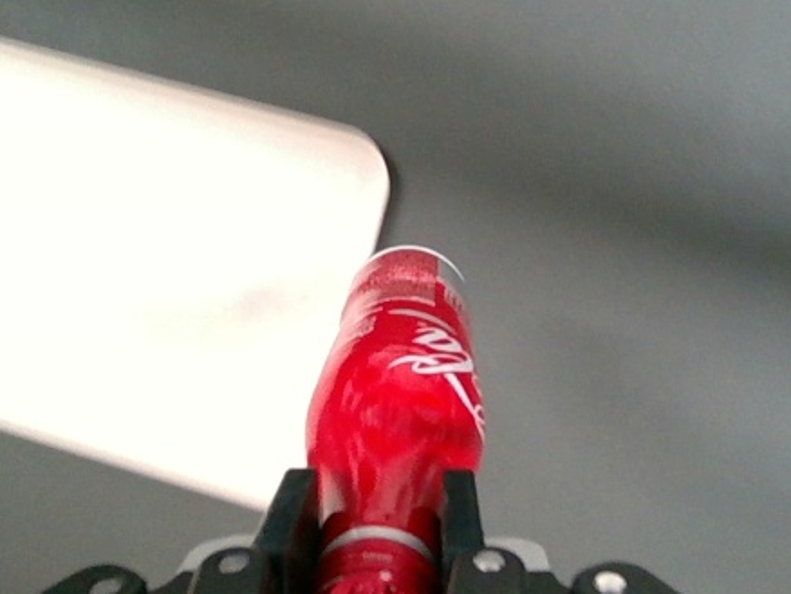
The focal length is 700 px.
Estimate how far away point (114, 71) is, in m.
0.484
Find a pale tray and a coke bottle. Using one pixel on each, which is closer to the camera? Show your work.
Pale tray: pixel (100, 269), depth: about 50.1 cm
Coke bottle: pixel (396, 414), depth: about 15.6 cm
Depths: 15.6 < 50.1
Answer: coke bottle
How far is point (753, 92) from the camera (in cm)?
45.8
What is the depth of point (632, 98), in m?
0.467
